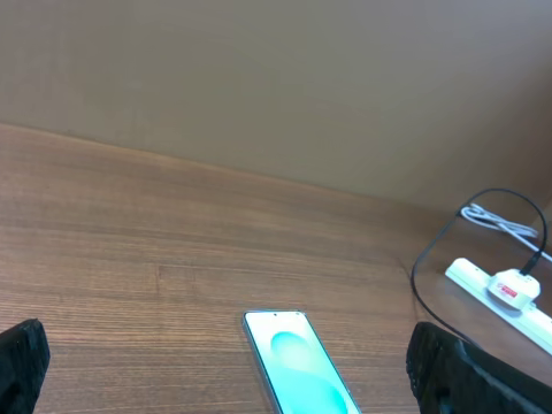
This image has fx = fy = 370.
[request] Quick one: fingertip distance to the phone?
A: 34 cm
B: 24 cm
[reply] B: 24 cm
